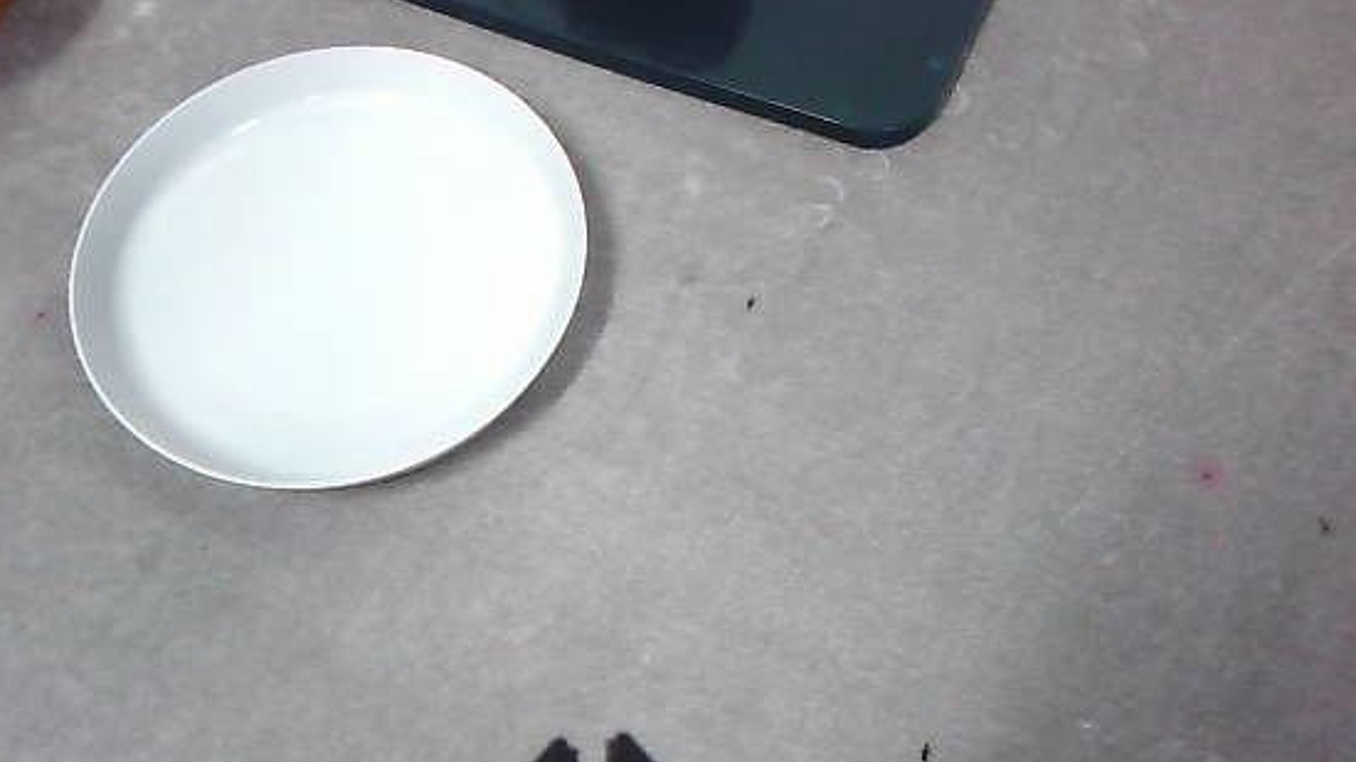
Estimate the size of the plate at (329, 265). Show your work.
Actual size ~ 18.3 cm
Edge pixels: (72, 267), (583, 267)
Size in pixels = 583 - 72 = 511 px
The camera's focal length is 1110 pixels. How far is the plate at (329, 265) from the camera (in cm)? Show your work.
Distance from the camera = focal length * actual size / size in pixels = 1110 * 18.3 / 511 = 39.8 cm
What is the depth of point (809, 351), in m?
0.390
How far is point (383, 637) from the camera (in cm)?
36.0
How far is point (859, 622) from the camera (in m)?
0.352
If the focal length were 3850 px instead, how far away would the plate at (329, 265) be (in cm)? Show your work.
Distance from the camera = focal length * actual size / size in pixels = 3850 * 18.3 / 511 = 137.9 cm
